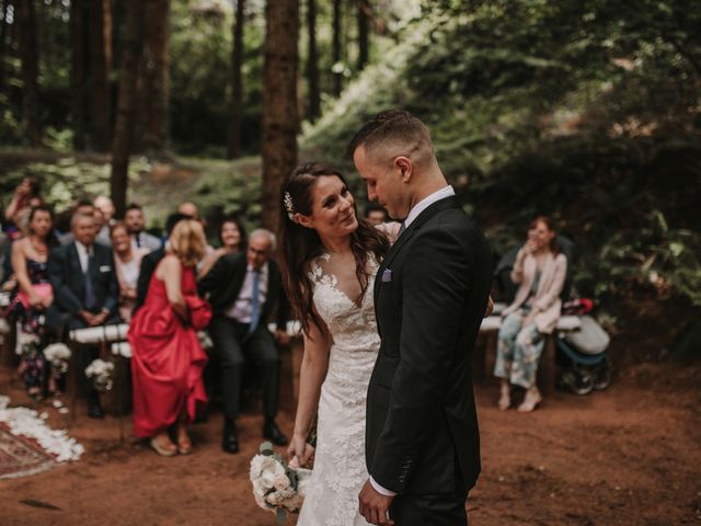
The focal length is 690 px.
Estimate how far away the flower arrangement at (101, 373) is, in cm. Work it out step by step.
Endpoints: (99, 358), (99, 391)
Real span ≈ 30.3 cm
Span in the image = 391 − 358 = 33 px
Depth = focal length × real span ÷ span in the image = 690 × 30.3 ÷ 33 = 633.5 cm
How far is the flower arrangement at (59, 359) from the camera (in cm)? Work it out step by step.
Endpoints: (58, 342), (58, 373)
Real span ≈ 29.2 cm
Span in the image = 373 − 342 = 31 px
Depth = focal length × real span ÷ span in the image = 690 × 29.2 ÷ 31 = 649.9 cm
